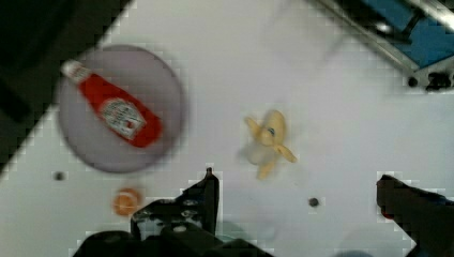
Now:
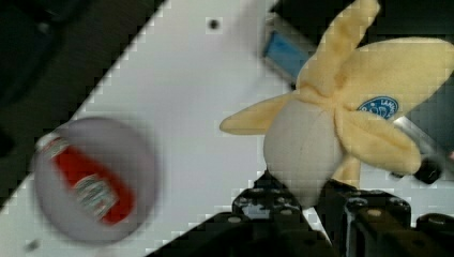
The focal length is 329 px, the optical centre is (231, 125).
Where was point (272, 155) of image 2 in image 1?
moved
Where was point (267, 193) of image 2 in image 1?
on the gripper
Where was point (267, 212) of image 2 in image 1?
on the gripper
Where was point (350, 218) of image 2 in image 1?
on the gripper
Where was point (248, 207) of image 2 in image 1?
on the gripper
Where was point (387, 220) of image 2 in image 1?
on the gripper
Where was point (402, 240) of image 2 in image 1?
on the gripper
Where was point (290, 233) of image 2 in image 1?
on the gripper
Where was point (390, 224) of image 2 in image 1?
on the gripper
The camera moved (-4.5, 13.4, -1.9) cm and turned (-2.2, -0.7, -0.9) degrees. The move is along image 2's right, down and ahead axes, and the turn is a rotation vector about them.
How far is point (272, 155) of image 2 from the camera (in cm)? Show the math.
Same point in image 1: it moved, so can't triangulate
Depth by eye ~ 16.0 cm
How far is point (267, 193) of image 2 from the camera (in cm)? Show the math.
Same point in image 1: it moves with the camera, so can't triangulate
Depth by eye ~ 13.1 cm
